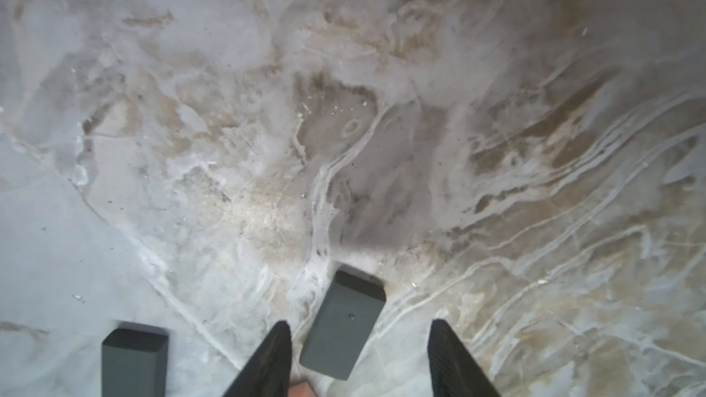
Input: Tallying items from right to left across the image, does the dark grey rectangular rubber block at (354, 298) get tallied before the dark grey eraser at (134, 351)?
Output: Yes
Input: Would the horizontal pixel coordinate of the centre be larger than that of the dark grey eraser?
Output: Yes
